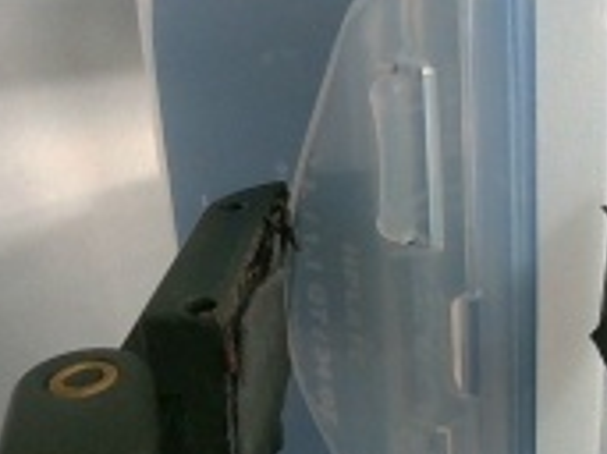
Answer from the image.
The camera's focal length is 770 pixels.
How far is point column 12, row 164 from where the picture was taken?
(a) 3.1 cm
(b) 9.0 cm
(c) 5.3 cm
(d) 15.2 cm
d

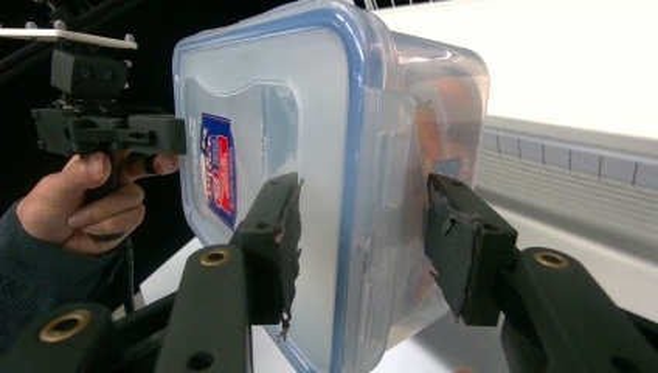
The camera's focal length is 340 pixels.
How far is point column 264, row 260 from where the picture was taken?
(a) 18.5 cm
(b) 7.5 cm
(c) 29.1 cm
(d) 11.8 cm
b

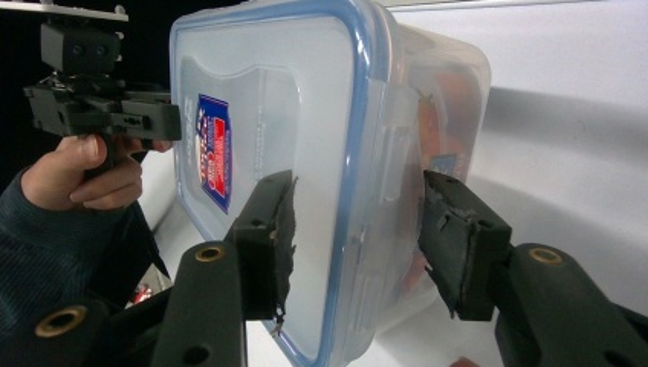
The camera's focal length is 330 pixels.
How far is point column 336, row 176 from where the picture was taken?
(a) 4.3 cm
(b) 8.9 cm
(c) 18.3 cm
b

